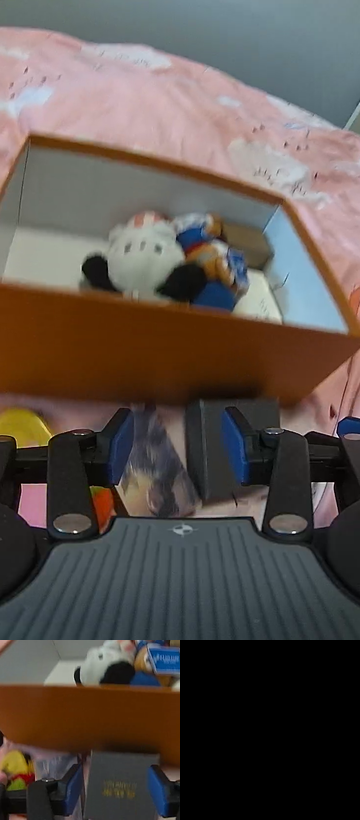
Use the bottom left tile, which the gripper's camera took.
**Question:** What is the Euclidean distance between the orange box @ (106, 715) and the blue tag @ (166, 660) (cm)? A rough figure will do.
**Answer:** It's about 13 cm.

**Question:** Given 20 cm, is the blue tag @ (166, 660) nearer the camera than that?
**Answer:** no

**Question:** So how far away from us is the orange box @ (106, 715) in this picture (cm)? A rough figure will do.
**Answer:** Roughly 23 cm from the viewpoint.

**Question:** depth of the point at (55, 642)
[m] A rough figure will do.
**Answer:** About 0.44 m from the camera.

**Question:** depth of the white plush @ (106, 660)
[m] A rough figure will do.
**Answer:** 0.32 m or so.

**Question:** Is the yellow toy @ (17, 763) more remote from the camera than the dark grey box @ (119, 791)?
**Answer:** yes

